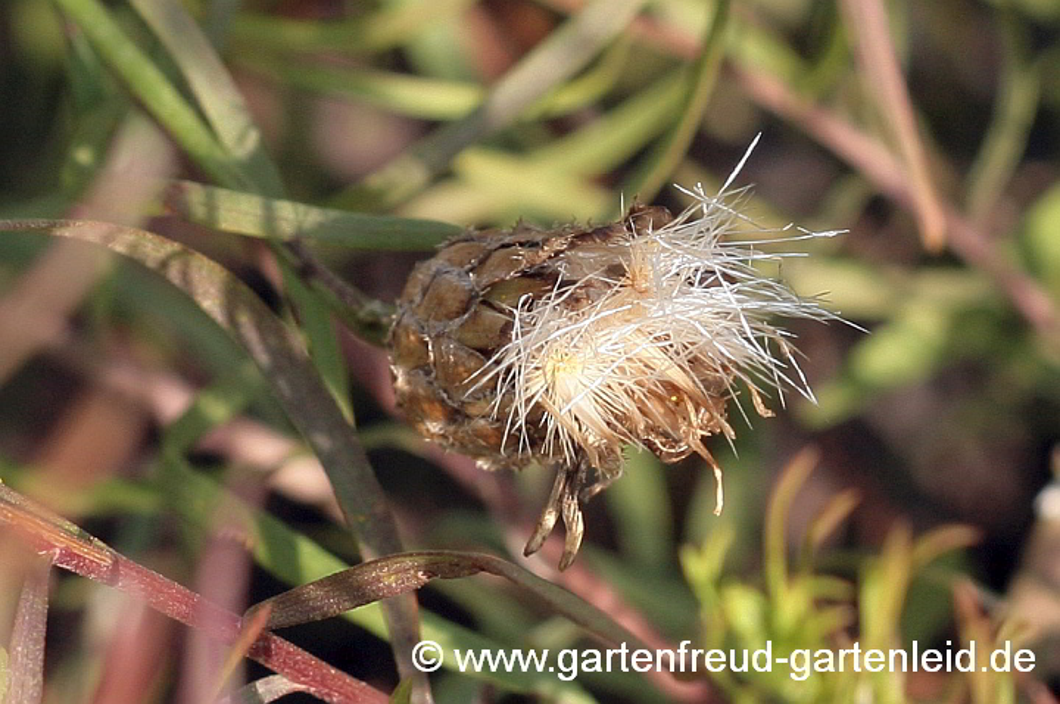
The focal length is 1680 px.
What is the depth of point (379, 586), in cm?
9.0
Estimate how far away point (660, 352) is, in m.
0.09
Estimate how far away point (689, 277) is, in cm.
9.6
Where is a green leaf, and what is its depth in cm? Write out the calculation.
Position in the image: (415, 578)
Edges: (256, 604), (642, 645)
Span in the image = √((642 - 256)² + (645 - 604)²) = 388 px
True span ≈ 2.1 cm
Depth = focal length · true span / span in the image = 1680 · 2.1 / 388 = 9.1 cm
